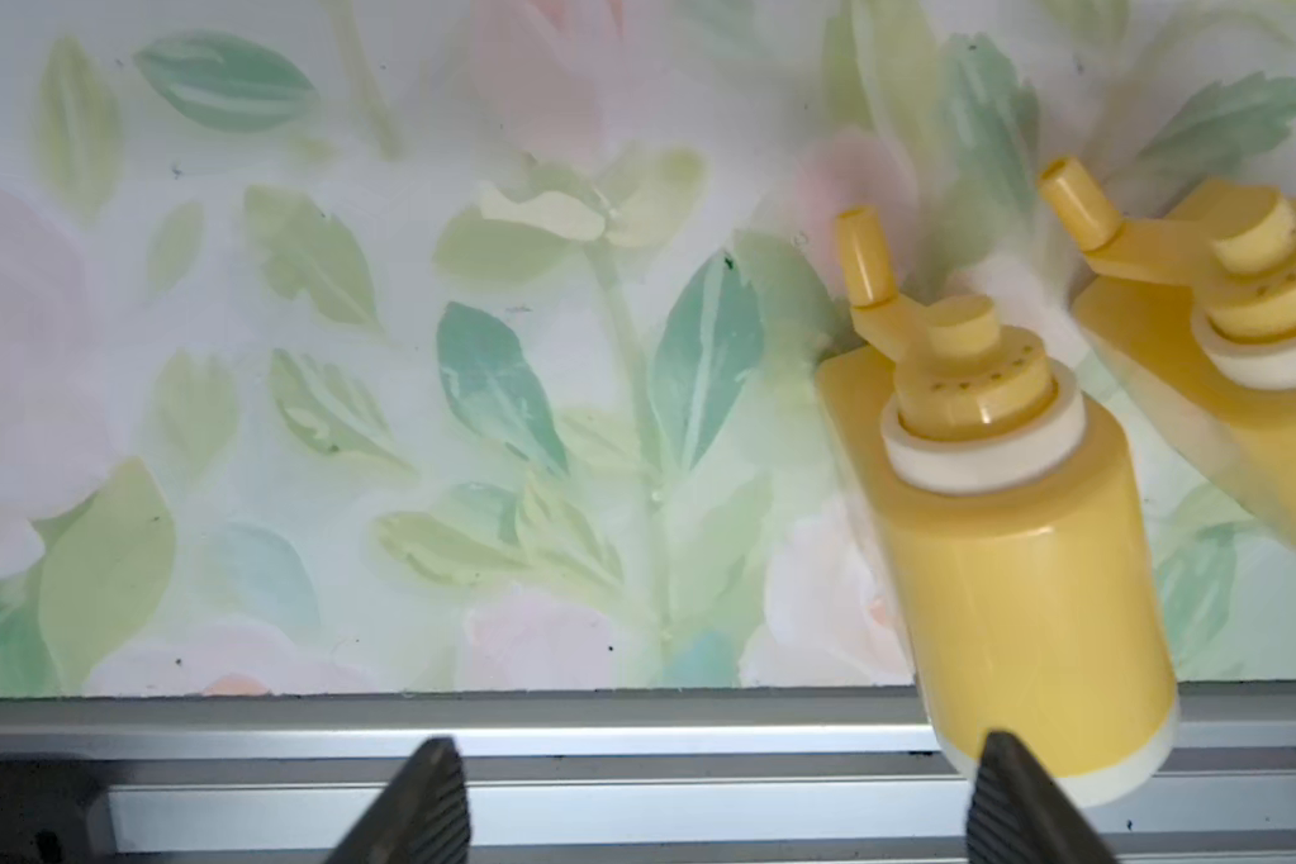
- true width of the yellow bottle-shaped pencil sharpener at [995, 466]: 4.4 centimeters.
